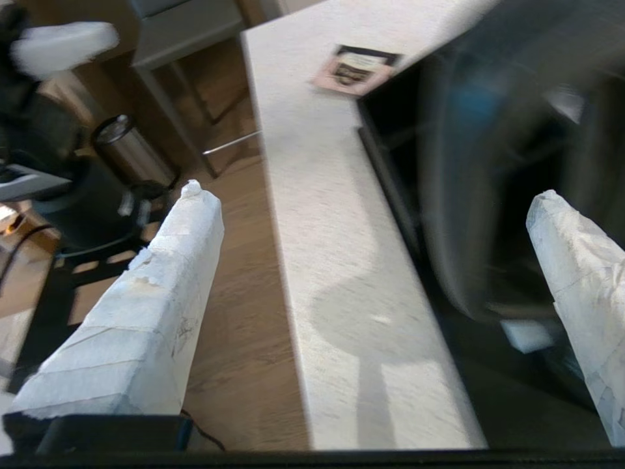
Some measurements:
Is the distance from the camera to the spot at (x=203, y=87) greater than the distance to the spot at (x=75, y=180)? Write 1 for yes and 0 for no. 1
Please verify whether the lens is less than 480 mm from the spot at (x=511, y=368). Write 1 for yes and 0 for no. 1
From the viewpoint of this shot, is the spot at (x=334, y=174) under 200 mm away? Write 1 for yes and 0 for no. 0
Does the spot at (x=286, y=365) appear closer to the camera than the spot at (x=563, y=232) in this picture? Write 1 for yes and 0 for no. 0
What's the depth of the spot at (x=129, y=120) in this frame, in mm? Seen from the camera, the spot at (x=129, y=120) lies at a depth of 1845 mm.
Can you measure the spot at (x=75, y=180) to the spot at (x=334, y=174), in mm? The vector from the spot at (x=75, y=180) to the spot at (x=334, y=174) has a length of 263 mm.
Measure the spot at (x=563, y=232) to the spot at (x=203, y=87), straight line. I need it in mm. The distance separating the spot at (x=563, y=232) and the spot at (x=203, y=87) is roughly 2639 mm.
